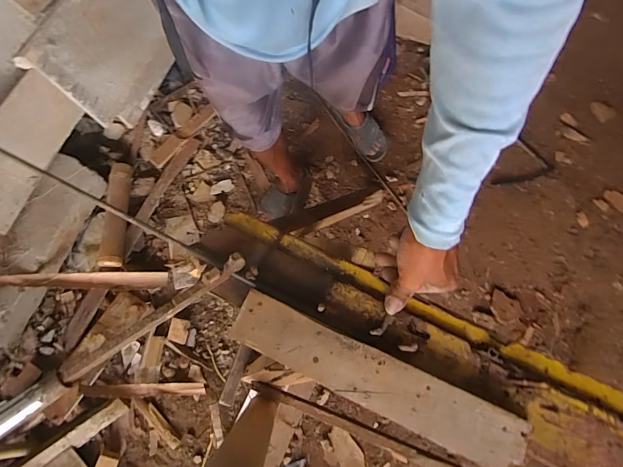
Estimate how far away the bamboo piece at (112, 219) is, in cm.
124.2
